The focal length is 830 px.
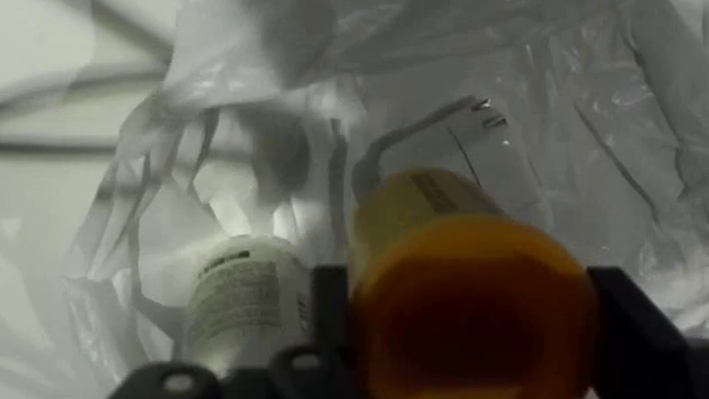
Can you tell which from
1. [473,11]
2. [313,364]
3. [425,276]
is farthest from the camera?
[473,11]

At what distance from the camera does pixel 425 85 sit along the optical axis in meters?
0.267

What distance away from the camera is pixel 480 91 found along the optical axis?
27.0 centimetres

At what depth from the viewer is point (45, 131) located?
25.9cm

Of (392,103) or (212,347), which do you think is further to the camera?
(392,103)

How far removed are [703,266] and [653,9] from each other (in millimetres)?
104

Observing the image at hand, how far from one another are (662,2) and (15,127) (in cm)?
20.7

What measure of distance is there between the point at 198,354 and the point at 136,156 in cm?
6.1

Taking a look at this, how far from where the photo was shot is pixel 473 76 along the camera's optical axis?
26.7 cm

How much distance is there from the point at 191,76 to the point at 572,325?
111mm

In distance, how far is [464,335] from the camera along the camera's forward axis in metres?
0.158

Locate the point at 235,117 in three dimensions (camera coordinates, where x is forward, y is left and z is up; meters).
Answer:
(0.261, 0.038, 0.026)

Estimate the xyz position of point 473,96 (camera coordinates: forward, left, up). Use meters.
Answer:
(0.270, -0.038, 0.033)

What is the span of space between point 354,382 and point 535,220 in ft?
0.546

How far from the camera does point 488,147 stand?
252 millimetres

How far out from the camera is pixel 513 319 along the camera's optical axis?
156 mm

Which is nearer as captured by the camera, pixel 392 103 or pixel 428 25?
pixel 428 25

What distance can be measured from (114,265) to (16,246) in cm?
4.6

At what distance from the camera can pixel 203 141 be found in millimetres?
256

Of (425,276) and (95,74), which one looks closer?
(425,276)

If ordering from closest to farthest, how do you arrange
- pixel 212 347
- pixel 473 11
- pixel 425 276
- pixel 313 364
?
pixel 313 364 < pixel 425 276 < pixel 473 11 < pixel 212 347

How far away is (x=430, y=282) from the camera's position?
0.155 meters

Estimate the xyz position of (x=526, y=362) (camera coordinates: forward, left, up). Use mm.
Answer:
(159, -33, -31)
